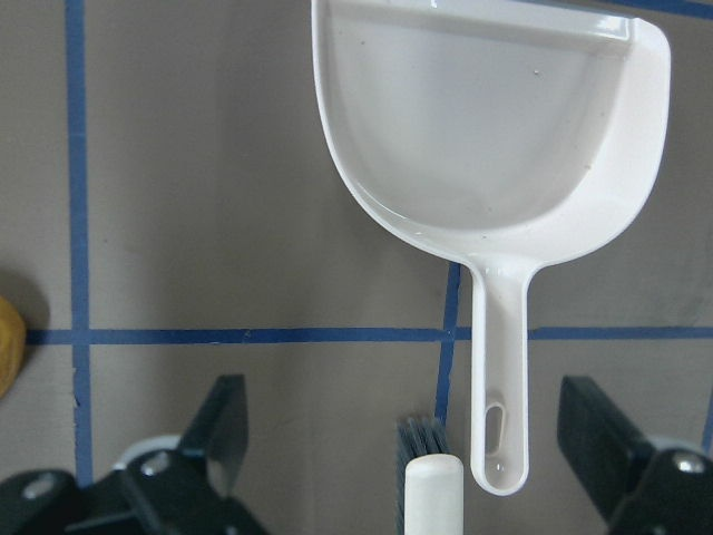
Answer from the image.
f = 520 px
| the surface at (236, 272) distance from lens | 32.2 cm. |
| the surface at (74, 210) → the surface at (225, 429) length | 23.0 cm. |
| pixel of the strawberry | No strawberry in view. |
| white dustpan position in the image | (490, 134) |
